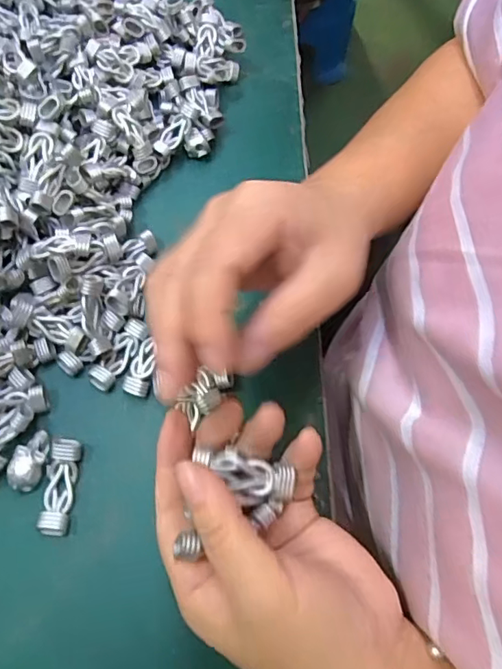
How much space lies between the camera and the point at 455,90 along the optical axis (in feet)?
0.987

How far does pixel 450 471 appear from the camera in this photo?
0.758 ft

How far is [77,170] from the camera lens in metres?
0.304

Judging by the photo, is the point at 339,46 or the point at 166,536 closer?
the point at 166,536

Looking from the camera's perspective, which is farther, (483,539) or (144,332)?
(144,332)

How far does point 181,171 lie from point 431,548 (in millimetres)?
266

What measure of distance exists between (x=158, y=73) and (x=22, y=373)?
239mm

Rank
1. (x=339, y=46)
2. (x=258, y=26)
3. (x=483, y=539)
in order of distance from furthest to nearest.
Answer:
1. (x=339, y=46)
2. (x=258, y=26)
3. (x=483, y=539)

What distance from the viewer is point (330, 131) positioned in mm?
1389

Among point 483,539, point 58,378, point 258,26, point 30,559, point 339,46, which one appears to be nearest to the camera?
point 483,539

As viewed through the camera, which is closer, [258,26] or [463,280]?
[463,280]

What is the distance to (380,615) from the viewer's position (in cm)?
22.8

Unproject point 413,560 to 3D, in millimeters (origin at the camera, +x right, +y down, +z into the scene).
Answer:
(68, 94, 250)

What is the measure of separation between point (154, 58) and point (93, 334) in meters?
0.219

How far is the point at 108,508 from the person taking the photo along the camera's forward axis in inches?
11.25

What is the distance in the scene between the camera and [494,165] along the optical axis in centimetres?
22.4

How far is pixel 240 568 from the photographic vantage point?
0.207 m

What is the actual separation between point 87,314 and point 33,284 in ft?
0.150

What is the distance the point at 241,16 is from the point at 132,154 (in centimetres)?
18.3

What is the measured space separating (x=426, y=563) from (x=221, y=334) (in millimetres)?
130

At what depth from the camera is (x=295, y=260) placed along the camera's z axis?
22.7 centimetres

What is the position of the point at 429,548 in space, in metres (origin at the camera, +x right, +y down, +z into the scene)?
(0.071, 0.085, 0.238)

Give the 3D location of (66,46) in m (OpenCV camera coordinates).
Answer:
(-0.122, -0.190, 0.311)
